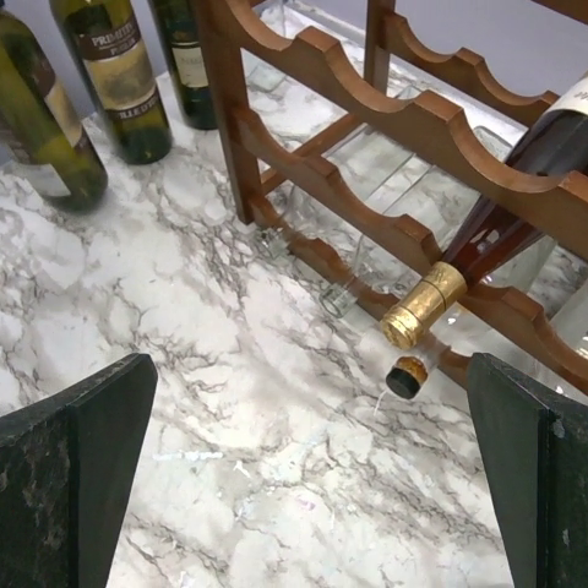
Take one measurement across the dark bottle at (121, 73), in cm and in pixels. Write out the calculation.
Real size ≈ 6.9 cm
Edges: (87, 86), (150, 63)
Apparent size = √((150 - 87)² + (86 - 63)²) = 67 px
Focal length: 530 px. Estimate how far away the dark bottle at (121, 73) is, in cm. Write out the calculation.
Distance = focal length · real size / apparent size = 530 · 6.9 / 67 = 54.6 cm
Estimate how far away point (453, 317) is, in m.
0.49
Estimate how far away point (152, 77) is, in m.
0.57
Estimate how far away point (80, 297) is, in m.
0.54
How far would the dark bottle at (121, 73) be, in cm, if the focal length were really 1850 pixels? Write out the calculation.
Distance = focal length · real size / apparent size = 1850 · 6.9 / 67 = 190.5 cm
